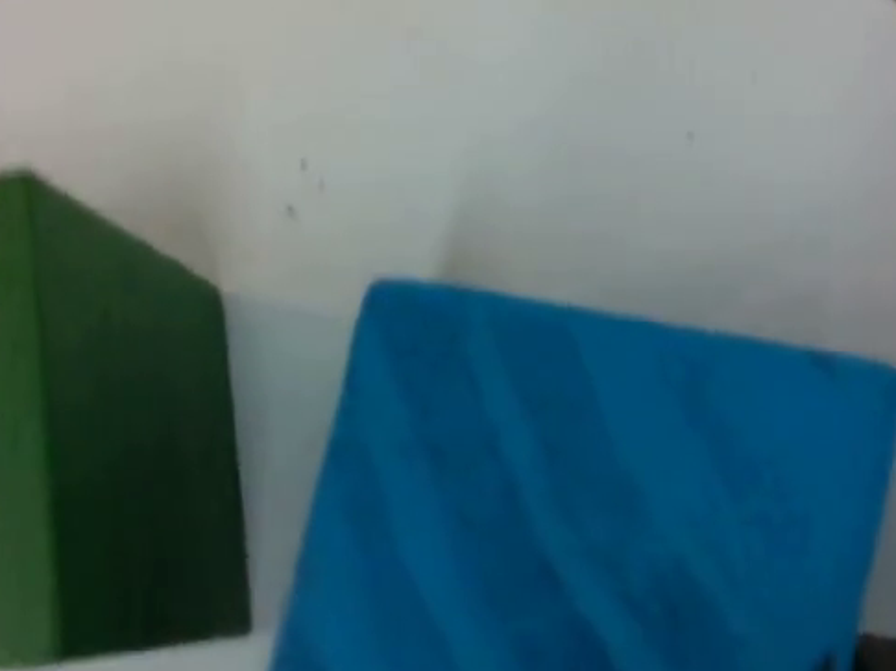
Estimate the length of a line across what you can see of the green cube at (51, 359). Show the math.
Physical size ≈ 4.8 cm
Endpoints: (41, 180), (70, 658)
Size in the image = sqrt((70 - 41)^2 + (658 - 180)^2) = 479 px
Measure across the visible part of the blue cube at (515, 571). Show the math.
Physical size ≈ 4.9 cm
Endpoints: (305, 534), (856, 632)
Size in the image = sqrt((856 - 305)^2 + (632 - 534)^2) = 560 px
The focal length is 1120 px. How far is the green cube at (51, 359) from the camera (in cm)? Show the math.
Distance = focal length * physical size / size in the image = 1120 * 4.8 / 479 = 11.2 cm
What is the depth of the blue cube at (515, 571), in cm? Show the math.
Distance = focal length * physical size / size in the image = 1120 * 4.9 / 560 = 9.8 cm
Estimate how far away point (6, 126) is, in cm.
17.2
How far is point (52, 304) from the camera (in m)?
0.114
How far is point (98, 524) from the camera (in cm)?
11.6
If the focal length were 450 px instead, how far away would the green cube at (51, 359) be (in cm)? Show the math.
Distance = focal length * physical size / size in the image = 450 * 4.8 / 479 = 4.5 cm
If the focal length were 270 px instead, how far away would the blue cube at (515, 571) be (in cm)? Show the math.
Distance = focal length * physical size / size in the image = 270 * 4.9 / 560 = 2.4 cm
